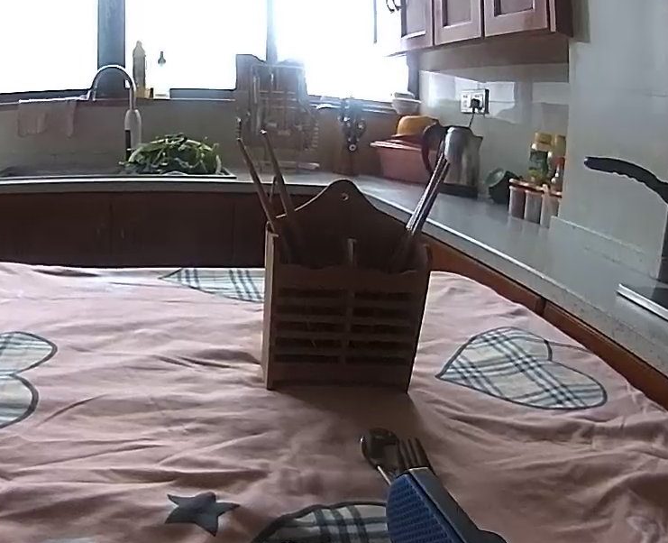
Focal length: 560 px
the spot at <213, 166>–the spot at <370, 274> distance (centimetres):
138
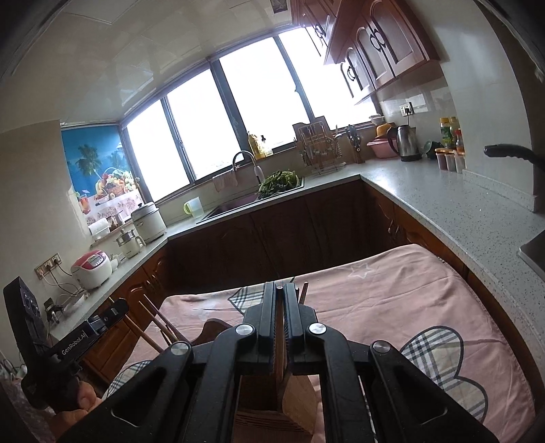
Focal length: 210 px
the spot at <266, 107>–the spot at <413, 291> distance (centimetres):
191
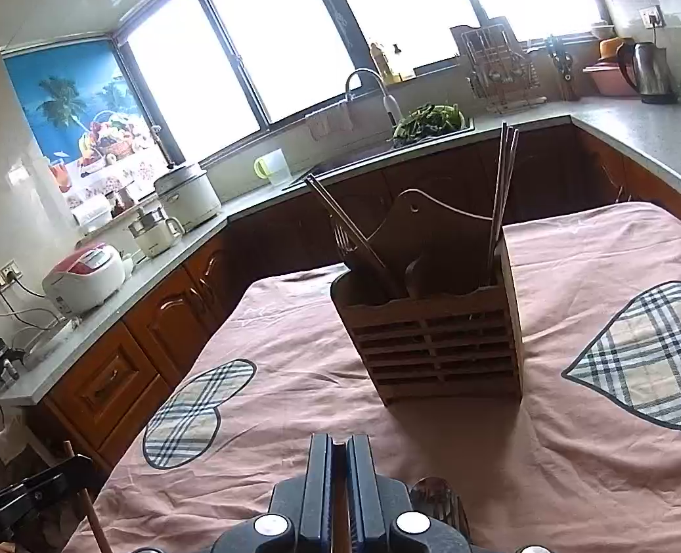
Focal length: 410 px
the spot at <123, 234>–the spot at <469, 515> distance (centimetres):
182
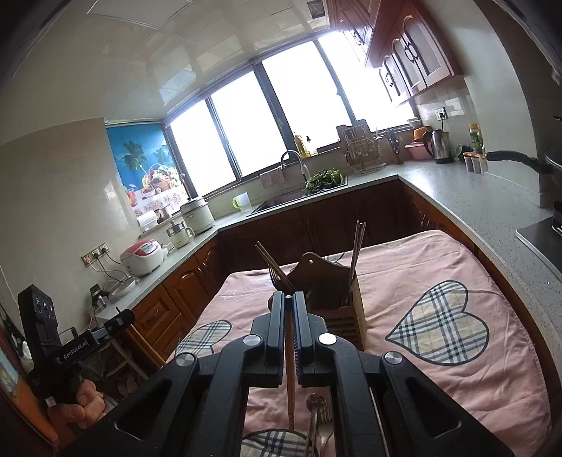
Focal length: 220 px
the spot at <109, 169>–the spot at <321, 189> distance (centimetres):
183
